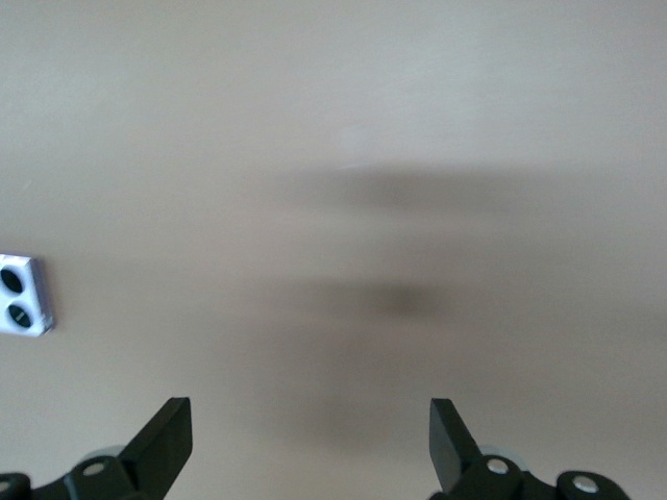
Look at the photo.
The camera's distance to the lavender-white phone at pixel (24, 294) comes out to 16.4 inches.
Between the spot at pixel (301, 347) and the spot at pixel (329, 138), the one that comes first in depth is the spot at pixel (329, 138).
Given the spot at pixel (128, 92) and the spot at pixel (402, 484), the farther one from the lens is the spot at pixel (402, 484).
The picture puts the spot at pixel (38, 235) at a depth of 16.2 inches.
